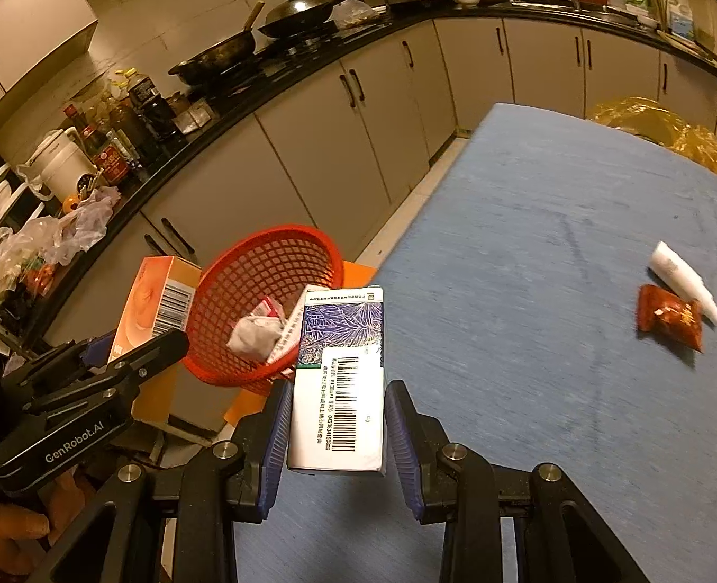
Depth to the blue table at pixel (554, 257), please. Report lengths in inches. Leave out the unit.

10.3

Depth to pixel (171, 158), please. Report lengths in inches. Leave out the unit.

24.2

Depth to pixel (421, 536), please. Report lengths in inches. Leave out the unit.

6.5

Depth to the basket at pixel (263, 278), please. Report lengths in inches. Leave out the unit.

17.0

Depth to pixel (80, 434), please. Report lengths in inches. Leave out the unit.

3.4

